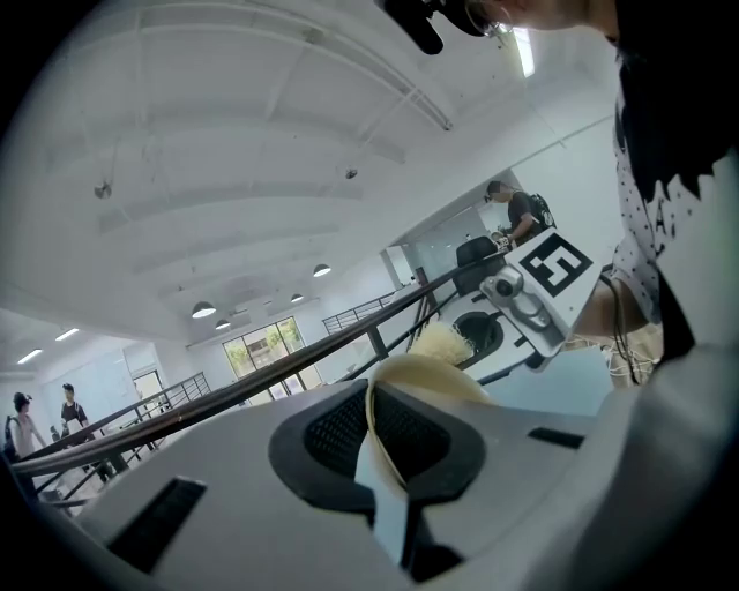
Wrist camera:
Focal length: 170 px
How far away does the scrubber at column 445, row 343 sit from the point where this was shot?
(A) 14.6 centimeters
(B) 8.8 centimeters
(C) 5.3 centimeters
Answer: A
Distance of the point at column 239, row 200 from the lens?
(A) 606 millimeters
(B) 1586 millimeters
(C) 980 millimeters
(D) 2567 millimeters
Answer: D
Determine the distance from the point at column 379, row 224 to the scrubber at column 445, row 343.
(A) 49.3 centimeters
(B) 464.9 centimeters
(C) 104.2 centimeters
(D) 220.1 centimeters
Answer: B
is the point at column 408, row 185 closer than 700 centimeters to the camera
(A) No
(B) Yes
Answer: B
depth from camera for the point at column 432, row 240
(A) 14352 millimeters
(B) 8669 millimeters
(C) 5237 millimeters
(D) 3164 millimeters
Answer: C
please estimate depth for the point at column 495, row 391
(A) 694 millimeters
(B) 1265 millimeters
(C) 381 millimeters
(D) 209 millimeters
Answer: C
